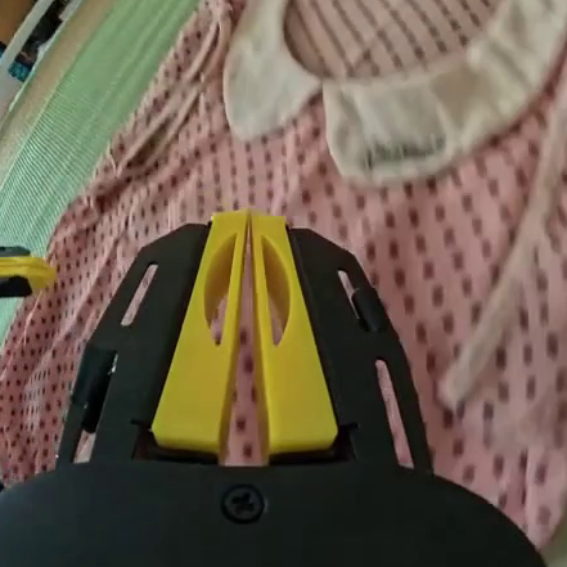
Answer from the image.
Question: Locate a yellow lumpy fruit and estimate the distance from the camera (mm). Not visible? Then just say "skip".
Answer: skip

